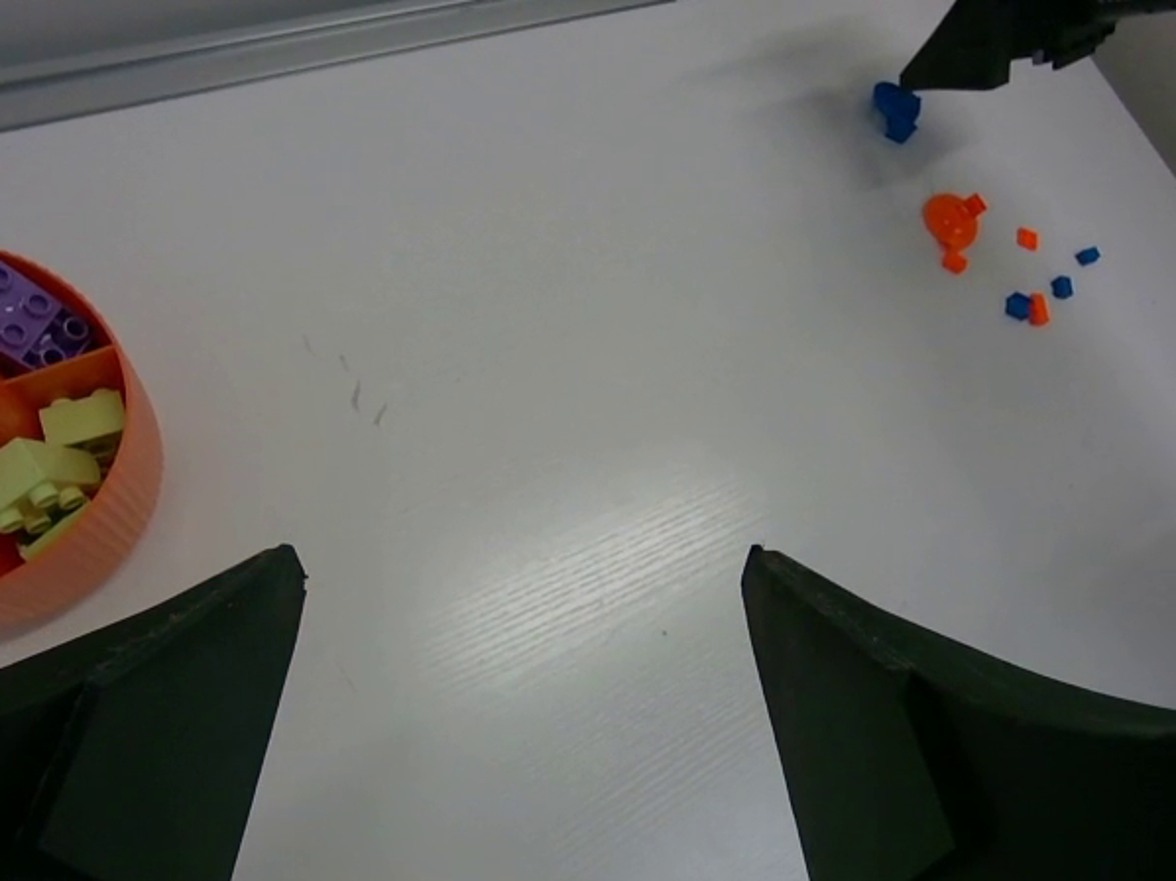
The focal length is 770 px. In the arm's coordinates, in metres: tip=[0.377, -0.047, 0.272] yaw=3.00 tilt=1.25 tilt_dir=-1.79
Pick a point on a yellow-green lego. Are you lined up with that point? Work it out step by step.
Yellow-green lego: at (28, 480)
Where the gripper would land if it went straight down: (425, 693)
Offset right in the picture ≈ -0.156 m
Offset up in the picture ≈ 0.064 m
Picture right, in the arm's axes = (cos(yaw), sin(yaw)) = (cos(3.00), sin(3.00)) = (-0.990, 0.141)
Picture up, in the arm's axes = (-sin(yaw), cos(yaw)) = (-0.141, -0.990)
Move = offset right × picture right + offset up × picture up = -0.156 × (-0.990, 0.141) + 0.064 × (-0.141, -0.990) = (0.145, -0.085) m
Target = tip + move = (0.377, -0.047) + (0.145, -0.085) = (0.522, -0.132) m
Distance to move = √(0.145² + (-0.085)²) = 0.168 m
Lined up (within 0.02 m)? 0.168 ≥ 0.02, so no
